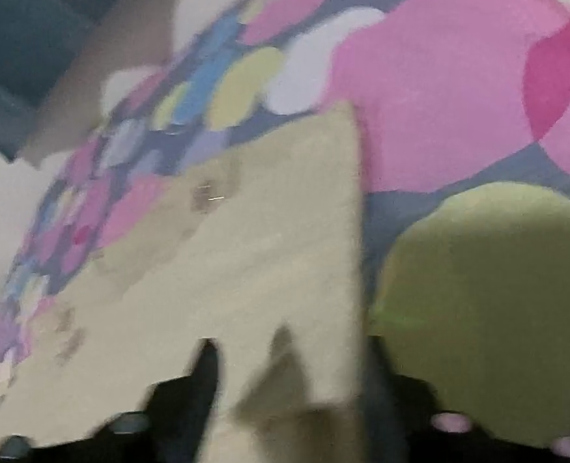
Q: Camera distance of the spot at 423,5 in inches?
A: 8.9 inches
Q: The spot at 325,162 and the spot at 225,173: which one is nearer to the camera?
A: the spot at 325,162
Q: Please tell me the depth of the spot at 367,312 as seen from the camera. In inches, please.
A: 5.9 inches
